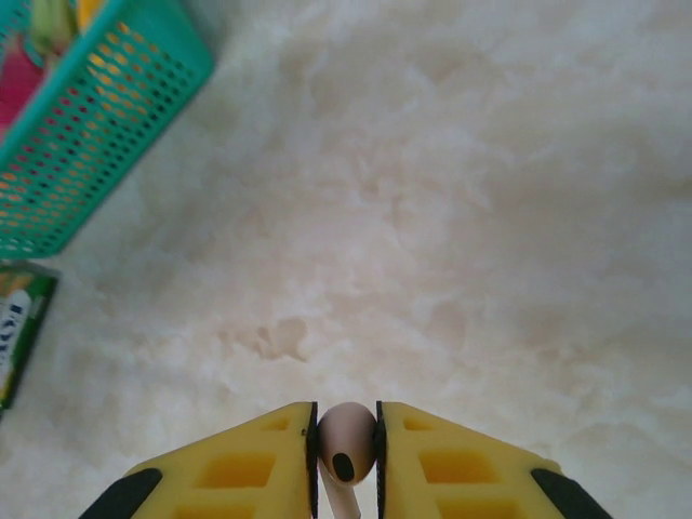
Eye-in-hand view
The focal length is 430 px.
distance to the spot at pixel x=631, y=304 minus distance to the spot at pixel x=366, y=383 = -5 cm
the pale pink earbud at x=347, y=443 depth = 8 cm
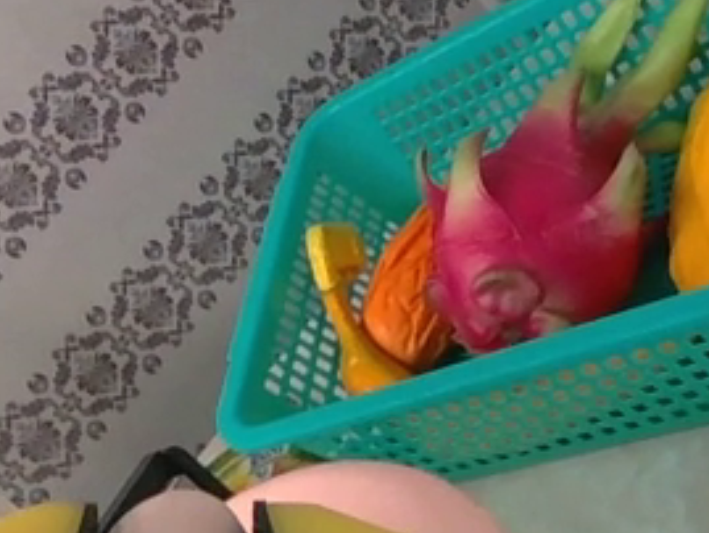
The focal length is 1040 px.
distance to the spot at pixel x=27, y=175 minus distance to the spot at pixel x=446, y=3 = -14 cm
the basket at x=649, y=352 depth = 42 cm
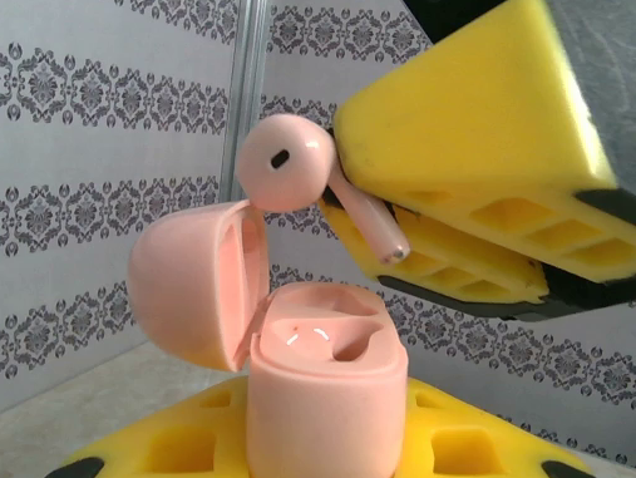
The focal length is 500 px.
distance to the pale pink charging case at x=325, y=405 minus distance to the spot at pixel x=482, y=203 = -2 cm
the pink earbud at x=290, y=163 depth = 8 cm
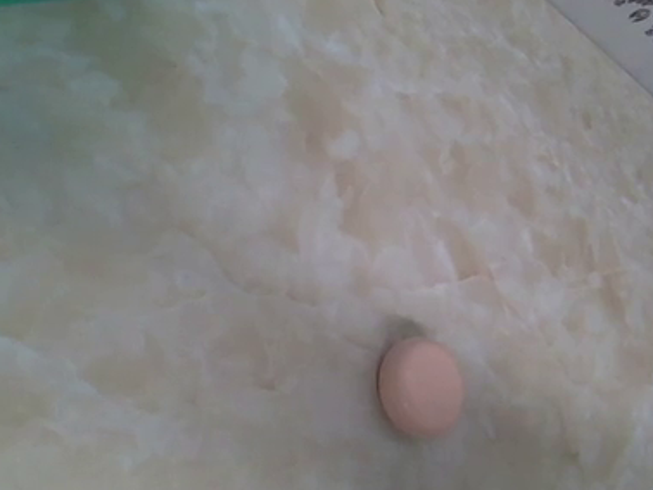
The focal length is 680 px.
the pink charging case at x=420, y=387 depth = 33 cm
